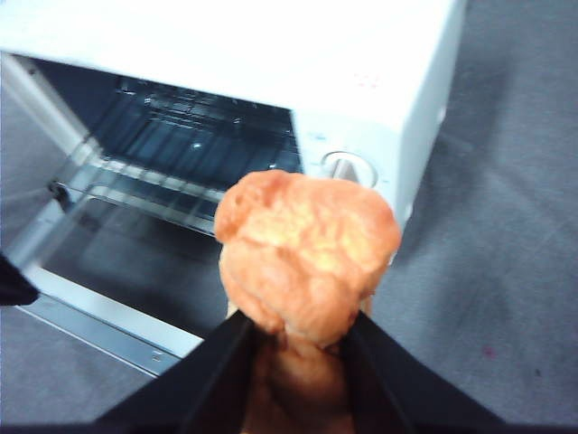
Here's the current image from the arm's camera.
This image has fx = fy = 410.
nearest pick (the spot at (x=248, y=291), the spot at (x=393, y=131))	spot at (x=248, y=291)
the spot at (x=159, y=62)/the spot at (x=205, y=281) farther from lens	spot at (x=205, y=281)
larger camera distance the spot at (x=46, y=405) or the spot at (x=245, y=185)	spot at (x=46, y=405)
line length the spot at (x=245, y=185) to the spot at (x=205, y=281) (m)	0.323
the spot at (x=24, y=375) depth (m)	0.384
